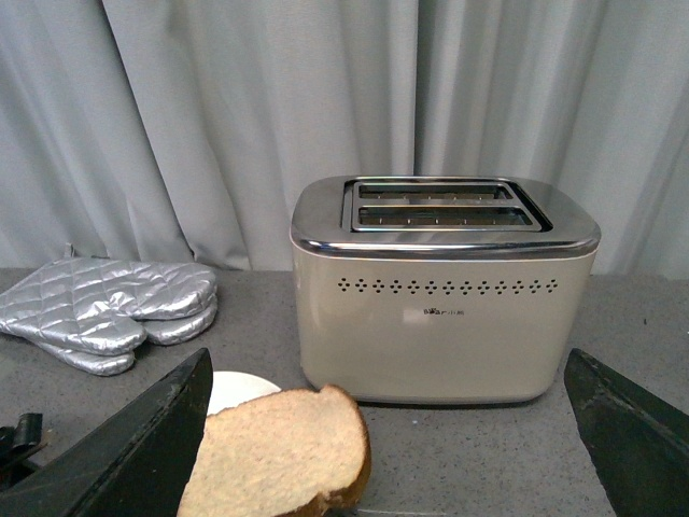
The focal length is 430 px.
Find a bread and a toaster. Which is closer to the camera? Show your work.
Bread: at (281, 458), depth ≈ 29.2 cm
Toaster: at (441, 292), depth ≈ 33.3 cm
Compare the depths: 29.2 < 33.3
Answer: bread
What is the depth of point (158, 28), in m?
0.46
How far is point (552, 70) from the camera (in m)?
0.49
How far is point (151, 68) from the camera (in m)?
0.47
